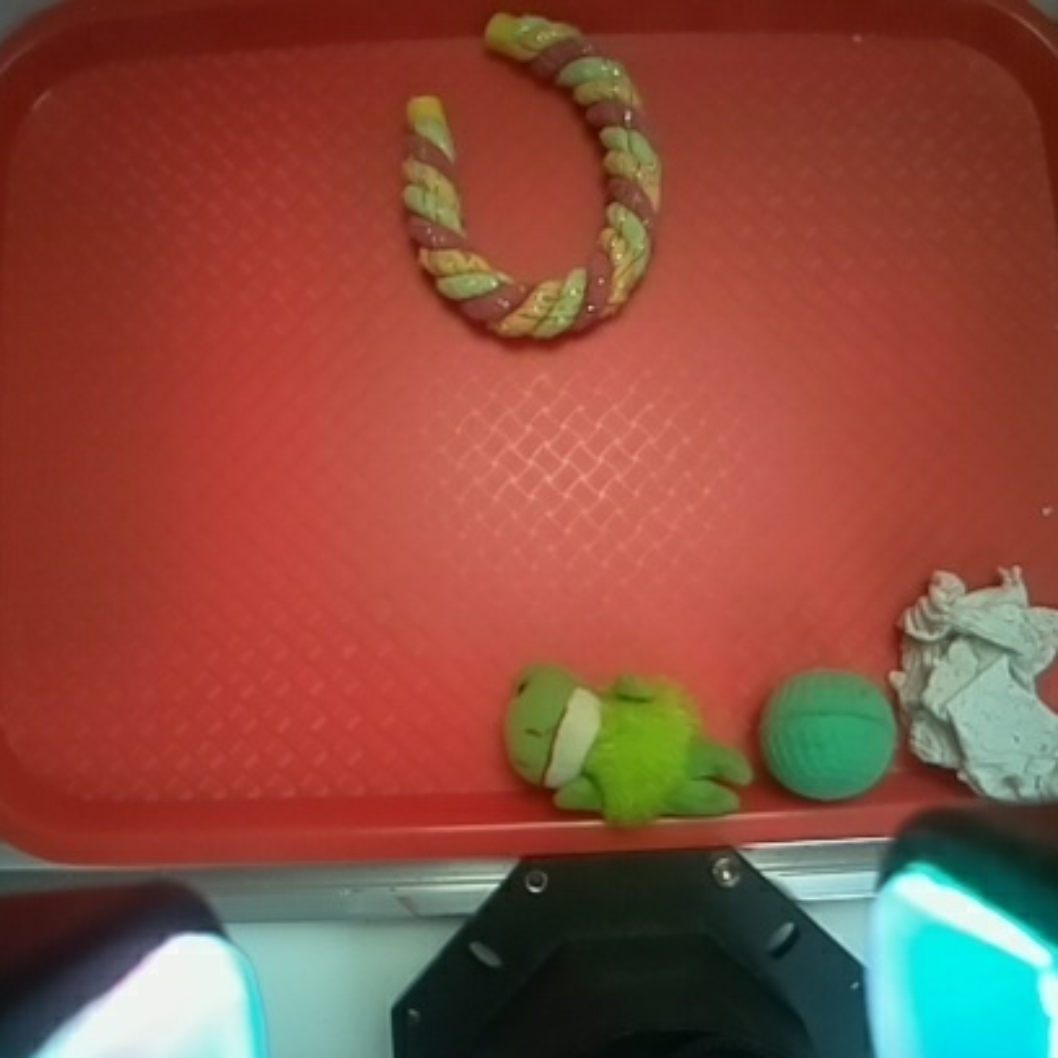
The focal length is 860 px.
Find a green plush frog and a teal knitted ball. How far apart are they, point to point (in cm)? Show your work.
Green plush frog: at (615, 748), depth ≈ 25.1 cm
Teal knitted ball: at (825, 729), depth ≈ 25.3 cm
Gap across the image ≈ 6.3 cm
Depth gap = 25.3 - 25.1 = 0.2 cm
Distance = sqrt(gap across the image^2 + depth gap^2) = sqrt(6.3^2 + 0.2^2) = 6.3 cm
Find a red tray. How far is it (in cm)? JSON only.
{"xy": [200, 519], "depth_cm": 27.9}
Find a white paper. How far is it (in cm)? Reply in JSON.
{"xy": [986, 680], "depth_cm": 25.0}
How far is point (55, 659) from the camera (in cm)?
27.5
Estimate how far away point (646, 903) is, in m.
0.257
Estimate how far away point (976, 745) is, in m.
0.249
